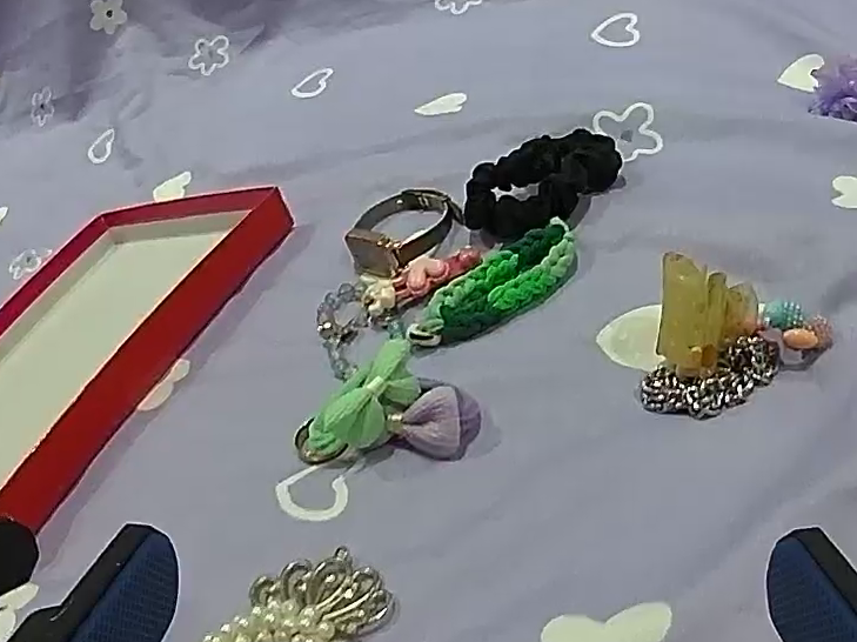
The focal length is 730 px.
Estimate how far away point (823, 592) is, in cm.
9.0
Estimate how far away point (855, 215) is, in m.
0.302
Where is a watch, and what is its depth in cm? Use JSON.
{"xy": [373, 252], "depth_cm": 37.4}
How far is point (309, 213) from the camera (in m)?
0.450
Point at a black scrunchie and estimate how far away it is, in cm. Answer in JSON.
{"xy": [582, 161], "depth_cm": 35.8}
